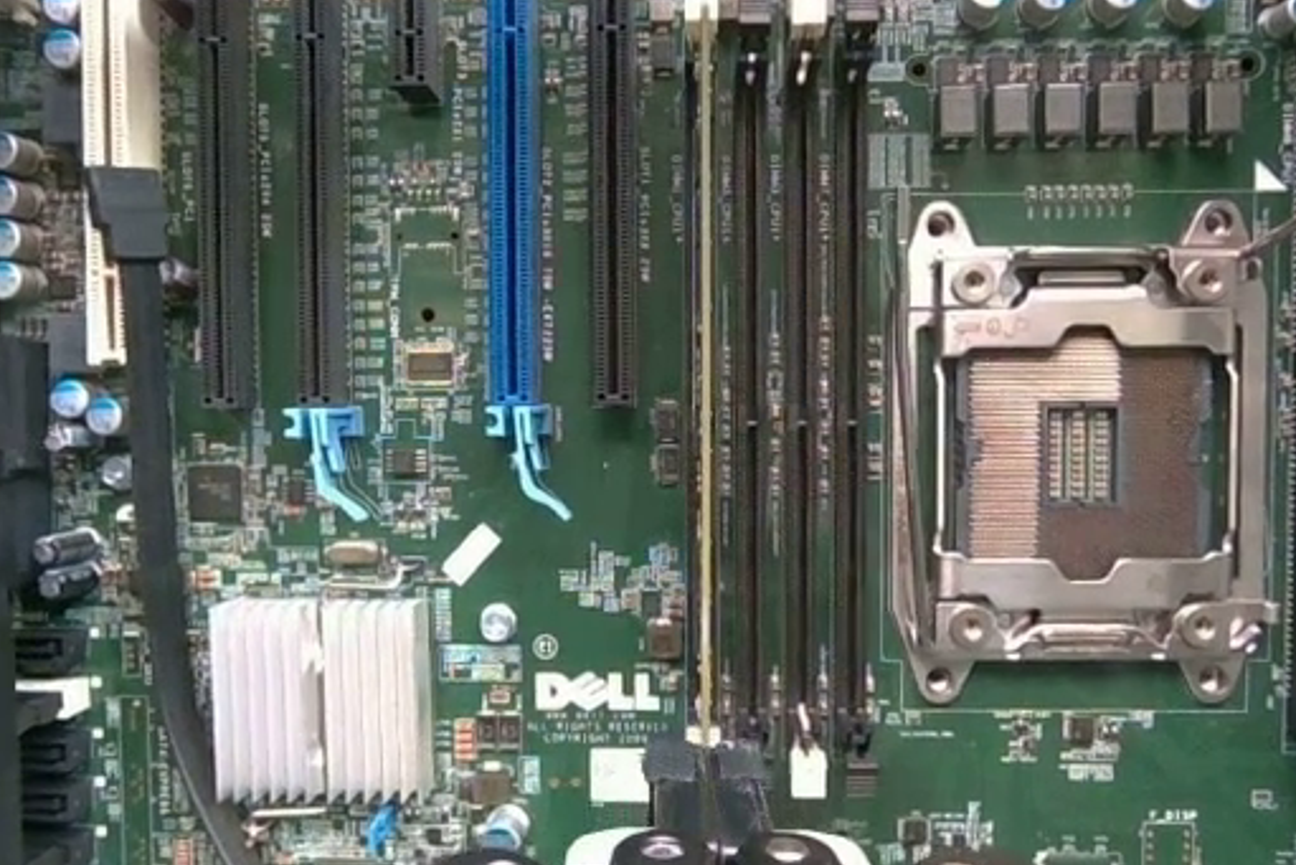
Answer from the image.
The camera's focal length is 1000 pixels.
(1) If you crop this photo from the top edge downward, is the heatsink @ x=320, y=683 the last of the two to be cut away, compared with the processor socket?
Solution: yes
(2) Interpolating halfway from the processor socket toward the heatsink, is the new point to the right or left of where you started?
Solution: left
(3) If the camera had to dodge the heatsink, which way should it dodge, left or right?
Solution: right
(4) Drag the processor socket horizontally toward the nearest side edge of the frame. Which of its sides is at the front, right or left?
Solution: right
